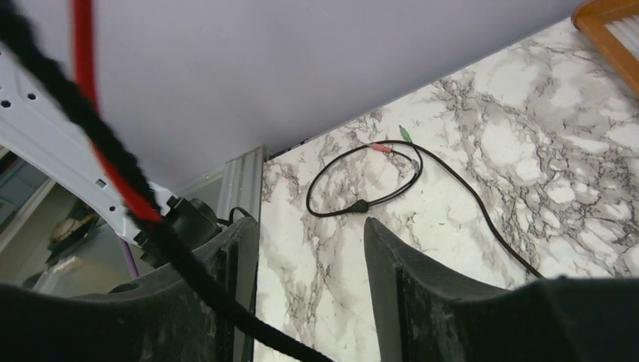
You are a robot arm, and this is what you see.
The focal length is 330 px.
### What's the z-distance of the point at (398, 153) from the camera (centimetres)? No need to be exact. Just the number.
47

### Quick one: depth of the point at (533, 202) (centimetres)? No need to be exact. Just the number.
33

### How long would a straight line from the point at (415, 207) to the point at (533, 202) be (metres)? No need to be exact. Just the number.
0.12

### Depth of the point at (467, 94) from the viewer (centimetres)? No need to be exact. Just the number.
49

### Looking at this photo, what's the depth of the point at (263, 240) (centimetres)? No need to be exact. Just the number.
48

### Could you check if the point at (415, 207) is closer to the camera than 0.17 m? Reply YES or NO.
NO

